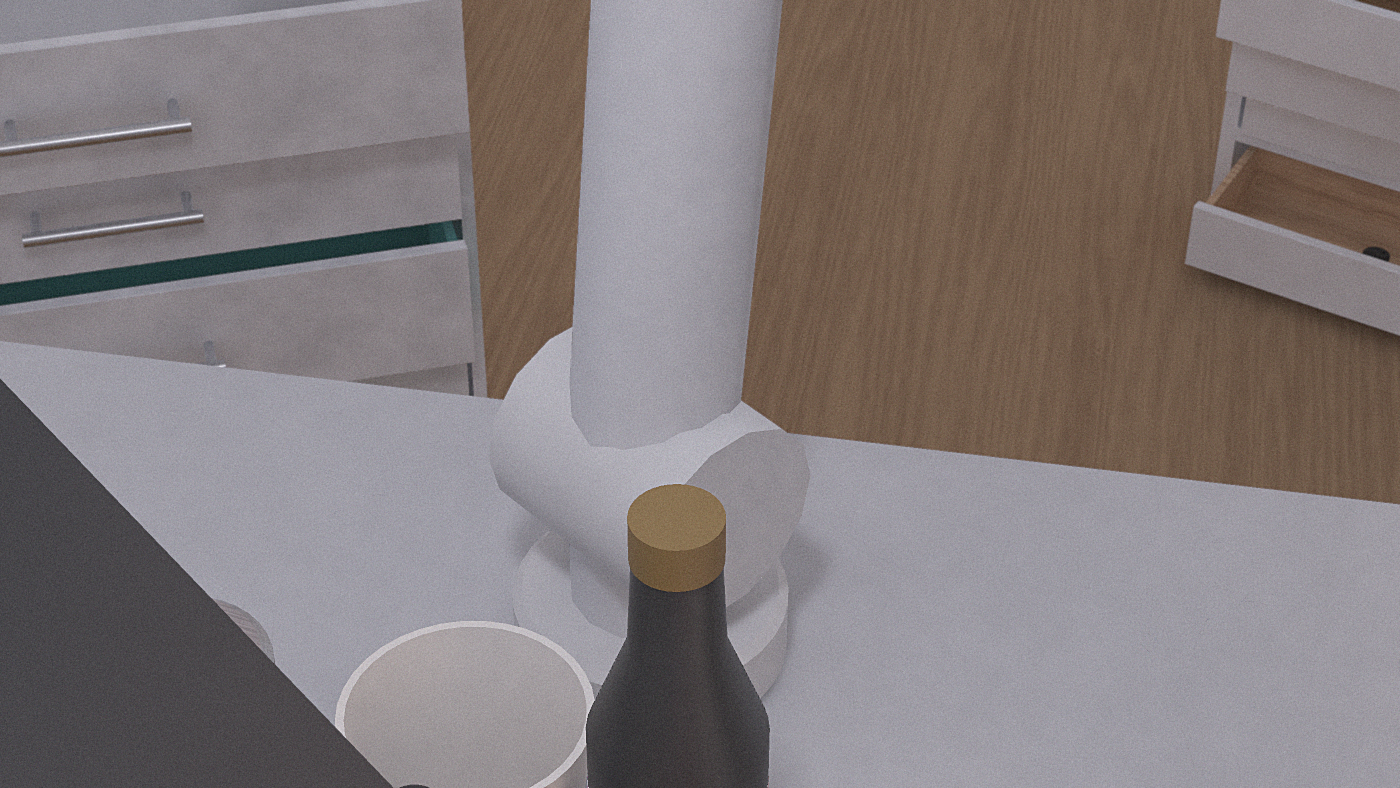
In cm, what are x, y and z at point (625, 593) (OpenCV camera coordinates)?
(-2.9, 7.7, 100.8)

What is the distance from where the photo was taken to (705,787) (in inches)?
32.38

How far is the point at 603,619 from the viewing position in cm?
102.3

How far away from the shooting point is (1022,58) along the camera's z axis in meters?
2.955

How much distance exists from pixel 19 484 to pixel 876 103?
7.423 ft

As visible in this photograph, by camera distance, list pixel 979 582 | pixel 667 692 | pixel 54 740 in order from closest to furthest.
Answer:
pixel 54 740 → pixel 667 692 → pixel 979 582

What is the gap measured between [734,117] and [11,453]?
298 mm

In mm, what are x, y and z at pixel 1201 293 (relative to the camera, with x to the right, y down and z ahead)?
(506, -101, 2618)

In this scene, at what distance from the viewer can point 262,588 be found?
1.095 metres

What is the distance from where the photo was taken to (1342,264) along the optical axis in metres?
2.526

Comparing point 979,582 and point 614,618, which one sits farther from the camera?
point 979,582

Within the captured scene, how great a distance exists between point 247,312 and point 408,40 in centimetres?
29.8

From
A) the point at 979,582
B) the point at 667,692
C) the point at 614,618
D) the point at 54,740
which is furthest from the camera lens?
the point at 979,582

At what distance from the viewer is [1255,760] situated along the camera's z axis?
3.351 feet

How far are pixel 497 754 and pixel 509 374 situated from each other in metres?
1.574

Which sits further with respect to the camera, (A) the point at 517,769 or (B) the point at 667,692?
(A) the point at 517,769

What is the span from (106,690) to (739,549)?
404 mm

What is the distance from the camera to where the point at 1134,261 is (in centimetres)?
265.9

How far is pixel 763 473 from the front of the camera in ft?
3.214

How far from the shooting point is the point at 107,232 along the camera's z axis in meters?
1.916

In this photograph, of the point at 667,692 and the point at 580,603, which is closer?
the point at 667,692

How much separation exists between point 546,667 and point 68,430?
0.352m

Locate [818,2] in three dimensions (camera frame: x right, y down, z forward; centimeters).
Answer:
(13.9, -46.0, 304.8)
